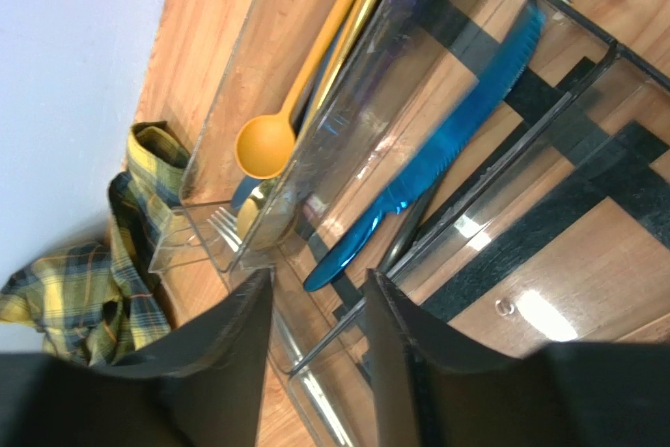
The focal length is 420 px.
how much to nudge the hand left or right for the gold spoon @ x=267, y=145 The arm's lateral step to align the jaws with the gold spoon @ x=267, y=145 is 0.034 meters to the left.
Could you estimate how far the blue knife @ x=435, y=147 is from the fingertips of the gripper? Measured from the fingertips, the blue knife @ x=435, y=147 is 0.119 meters away.
The gold spoon @ x=267, y=145 — how far ahead of the fingertips along the approach axis? In the pointing direction, the distance still to close between the jaws and the gold spoon @ x=267, y=145 is 0.147 meters.
